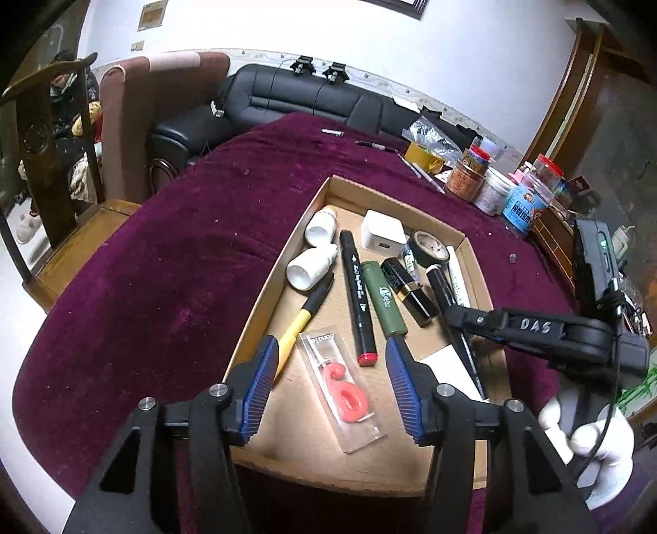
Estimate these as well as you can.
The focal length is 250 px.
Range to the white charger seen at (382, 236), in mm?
256
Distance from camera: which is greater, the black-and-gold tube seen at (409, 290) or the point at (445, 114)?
point at (445, 114)
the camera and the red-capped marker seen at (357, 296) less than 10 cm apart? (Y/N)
N
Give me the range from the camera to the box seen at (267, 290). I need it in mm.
158
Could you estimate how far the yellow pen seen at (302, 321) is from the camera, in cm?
17.9
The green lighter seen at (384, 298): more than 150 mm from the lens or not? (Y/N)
Y
